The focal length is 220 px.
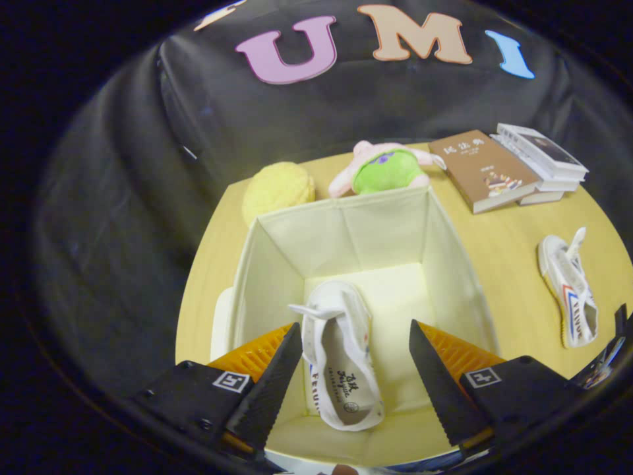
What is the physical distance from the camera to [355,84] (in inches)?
20.63

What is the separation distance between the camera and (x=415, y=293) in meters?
0.284

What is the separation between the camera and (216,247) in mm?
554

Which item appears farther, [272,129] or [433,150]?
[272,129]

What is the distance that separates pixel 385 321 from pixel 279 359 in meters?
0.219

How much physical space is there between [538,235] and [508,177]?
154 millimetres

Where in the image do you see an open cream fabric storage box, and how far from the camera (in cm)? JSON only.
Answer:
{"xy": [452, 264], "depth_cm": 17.8}

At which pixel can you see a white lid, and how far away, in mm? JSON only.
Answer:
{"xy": [219, 323], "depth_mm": 378}

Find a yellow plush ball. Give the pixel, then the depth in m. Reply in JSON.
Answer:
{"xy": [278, 189], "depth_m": 0.410}

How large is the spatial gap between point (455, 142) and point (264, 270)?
1.897 feet

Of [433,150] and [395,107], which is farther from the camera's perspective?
[395,107]

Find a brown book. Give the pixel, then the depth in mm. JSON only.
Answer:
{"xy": [483, 170], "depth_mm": 343}

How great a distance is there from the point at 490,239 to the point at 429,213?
20.3cm

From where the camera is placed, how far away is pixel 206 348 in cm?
35.6

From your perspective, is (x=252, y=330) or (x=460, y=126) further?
(x=460, y=126)

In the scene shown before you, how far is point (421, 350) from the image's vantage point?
0.345 ft

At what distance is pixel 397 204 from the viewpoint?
225mm

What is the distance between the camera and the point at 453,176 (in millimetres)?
388

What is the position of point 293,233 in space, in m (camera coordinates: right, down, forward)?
(-0.030, -0.006, 0.275)

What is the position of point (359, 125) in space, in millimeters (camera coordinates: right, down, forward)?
(131, -458, 658)

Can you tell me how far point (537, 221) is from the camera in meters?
0.276

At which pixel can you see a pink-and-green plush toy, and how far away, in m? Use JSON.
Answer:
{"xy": [386, 169], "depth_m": 0.343}
